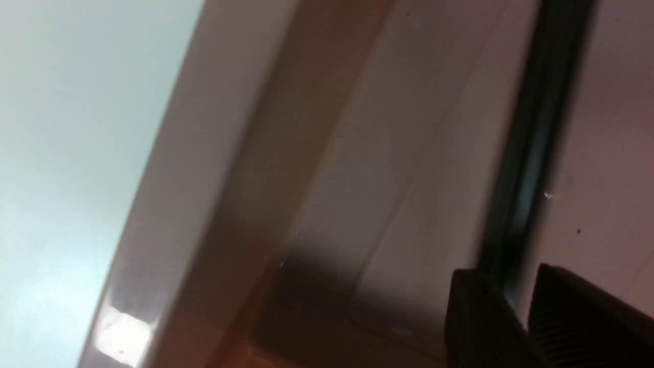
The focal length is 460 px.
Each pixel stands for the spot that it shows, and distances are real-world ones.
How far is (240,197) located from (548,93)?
0.12m

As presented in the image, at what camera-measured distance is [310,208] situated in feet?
0.60

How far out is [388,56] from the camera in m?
0.17

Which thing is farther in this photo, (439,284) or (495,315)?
(439,284)

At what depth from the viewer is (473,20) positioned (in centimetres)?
16.0

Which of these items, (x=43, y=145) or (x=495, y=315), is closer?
(x=495, y=315)

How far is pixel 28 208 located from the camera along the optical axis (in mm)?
192

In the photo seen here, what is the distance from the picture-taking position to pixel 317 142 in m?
0.17

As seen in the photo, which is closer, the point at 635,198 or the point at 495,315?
the point at 495,315

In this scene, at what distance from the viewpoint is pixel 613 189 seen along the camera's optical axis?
0.581ft

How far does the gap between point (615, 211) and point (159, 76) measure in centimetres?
18.1

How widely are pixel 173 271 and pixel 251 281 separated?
0.03 meters

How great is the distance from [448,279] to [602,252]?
0.06 m

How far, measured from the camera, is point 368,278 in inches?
7.47

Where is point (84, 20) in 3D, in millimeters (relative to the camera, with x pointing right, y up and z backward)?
(-89, 62, -169)

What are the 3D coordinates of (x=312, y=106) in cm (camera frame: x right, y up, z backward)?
(-0.6, 3.1, -17.1)

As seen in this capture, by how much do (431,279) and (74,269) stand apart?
0.15 meters

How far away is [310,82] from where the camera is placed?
0.17 metres

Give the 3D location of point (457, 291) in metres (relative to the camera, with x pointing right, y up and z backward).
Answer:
(0.030, -0.024, -0.109)

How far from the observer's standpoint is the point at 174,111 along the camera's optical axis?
6.92 inches

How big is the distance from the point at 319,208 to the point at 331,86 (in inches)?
1.87
